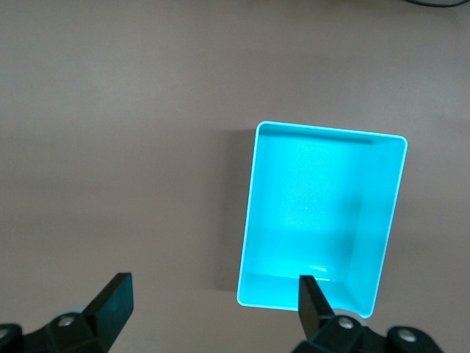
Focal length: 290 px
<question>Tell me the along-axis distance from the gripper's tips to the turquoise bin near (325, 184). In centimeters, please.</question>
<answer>Around 40.0 cm.</answer>
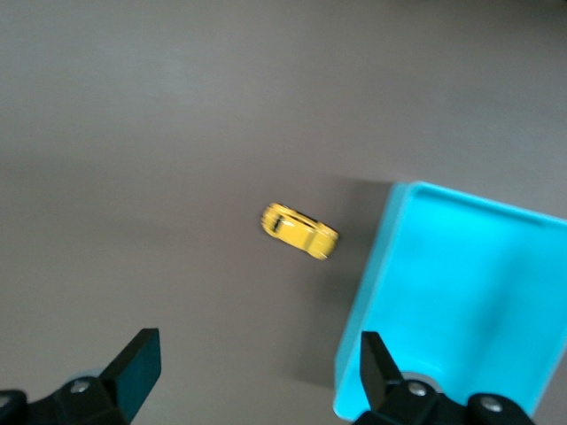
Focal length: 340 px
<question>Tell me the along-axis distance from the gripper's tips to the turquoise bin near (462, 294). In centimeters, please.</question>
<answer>Around 33.3 cm.</answer>
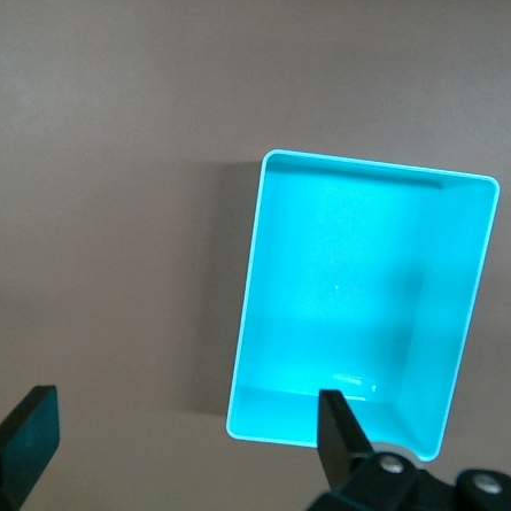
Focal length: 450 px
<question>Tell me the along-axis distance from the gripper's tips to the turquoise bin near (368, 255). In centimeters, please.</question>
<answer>Around 39.7 cm.</answer>
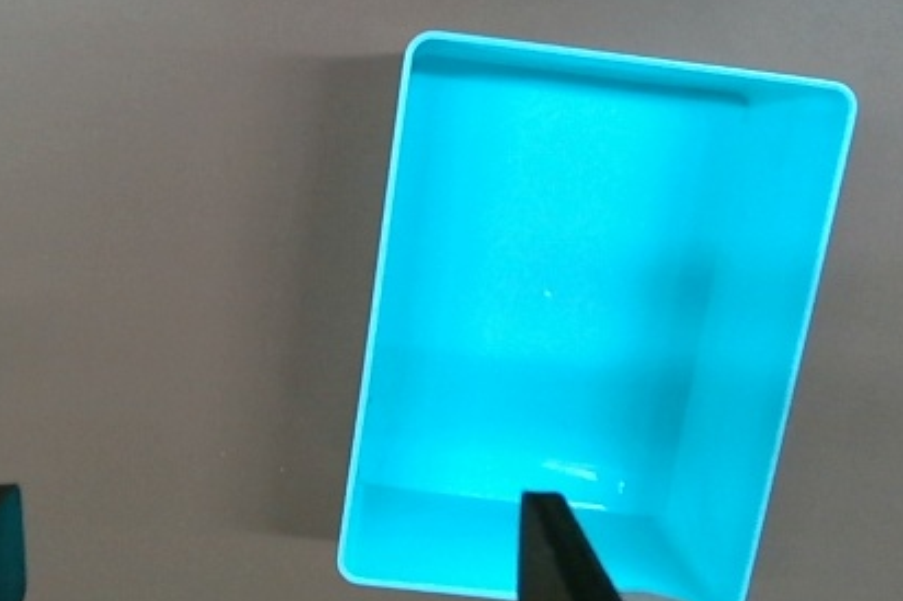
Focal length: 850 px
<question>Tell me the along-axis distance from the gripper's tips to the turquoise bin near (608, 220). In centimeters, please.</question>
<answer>Around 39.7 cm.</answer>
